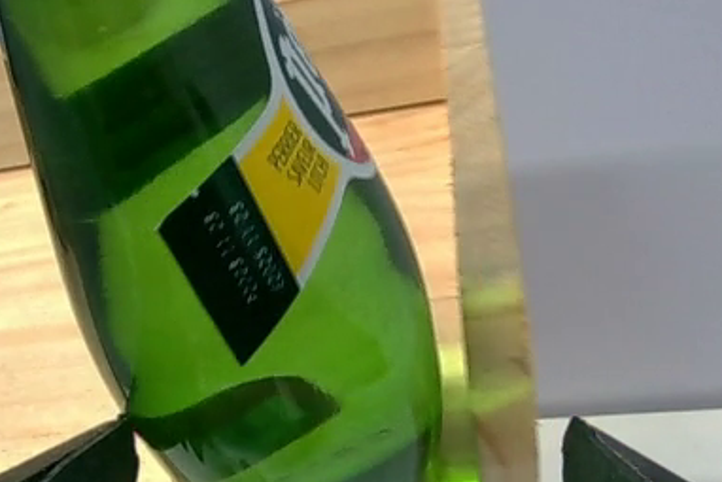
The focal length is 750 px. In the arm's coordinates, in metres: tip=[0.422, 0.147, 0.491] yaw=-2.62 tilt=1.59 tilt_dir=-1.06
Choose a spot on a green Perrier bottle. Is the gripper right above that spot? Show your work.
Green Perrier bottle: pixel (237, 258)
Spot straight below the gripper: (346, 439)
Gap right in the picture: about -0.004 m
Gap up in the picture: about -0.002 m
Picture right, in the arm's axes = (cos(yaw), sin(yaw)) = (cos(-2.62), sin(-2.62)) = (-0.867, -0.498)
Picture up, in the arm's axes = (-sin(yaw), cos(yaw)) = (0.498, -0.867)
Move = gap right * picture right + gap up * picture up = -0.004 * (-0.867, -0.498) + (-0.002) * (0.498, -0.867) = (0.002, 0.004) m
Goal = tip + move = (0.422, 0.147) + (0.002, 0.004) = (0.424, 0.151) m
Length of the move = sqrt(0.002^2 + 0.004^2) = 0.004 m
Lined up (within 0.02 m)? 0.004 < 0.02, so yes
